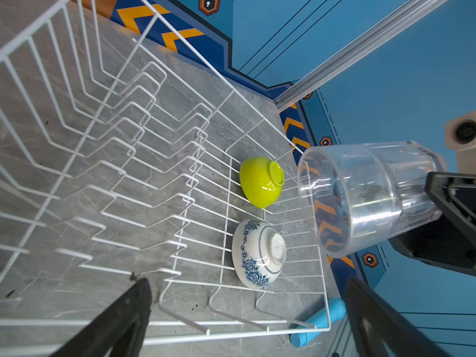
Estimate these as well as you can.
Hey, can you tell me if the patterned bowl @ x=258, y=244 is wider than 70mm? True or false?
true
Direction in the image for moving the lime-green bowl @ x=261, y=176 to the patterned bowl @ x=258, y=244? Answer up or down.
down
Is the width of the lime-green bowl @ x=261, y=176 shorter than 200mm? True or false?
true
